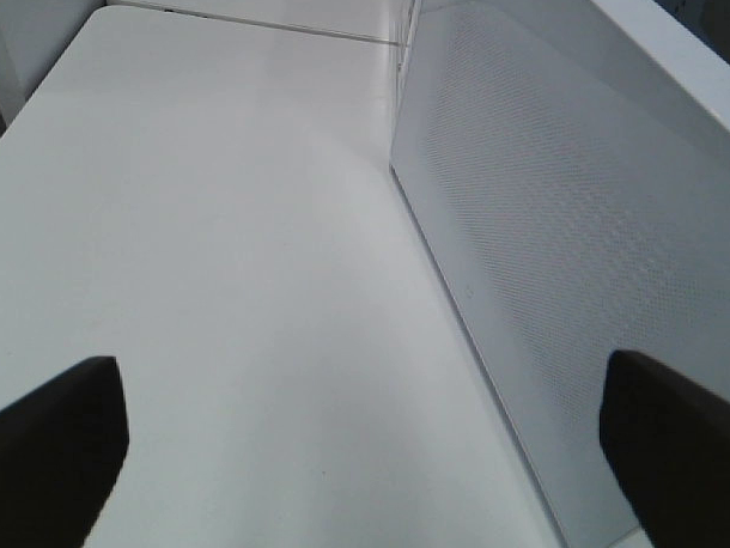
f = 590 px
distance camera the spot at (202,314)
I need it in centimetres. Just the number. 40.6
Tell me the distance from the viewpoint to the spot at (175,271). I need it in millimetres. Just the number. 427
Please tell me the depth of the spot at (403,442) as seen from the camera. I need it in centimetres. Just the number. 36.3
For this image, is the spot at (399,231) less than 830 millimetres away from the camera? Yes
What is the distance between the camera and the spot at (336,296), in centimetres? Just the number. 42.8
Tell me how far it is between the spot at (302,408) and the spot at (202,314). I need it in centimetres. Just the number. 9.8
